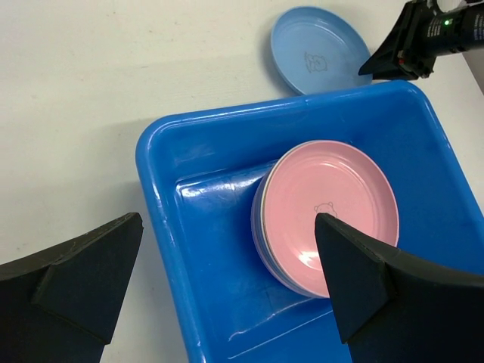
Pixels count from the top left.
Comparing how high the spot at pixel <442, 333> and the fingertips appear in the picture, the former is lower.
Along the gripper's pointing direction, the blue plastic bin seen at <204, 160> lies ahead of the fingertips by 0.178 metres.
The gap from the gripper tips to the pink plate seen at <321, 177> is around 0.276 metres.
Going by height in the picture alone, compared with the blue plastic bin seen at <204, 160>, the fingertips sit lower.
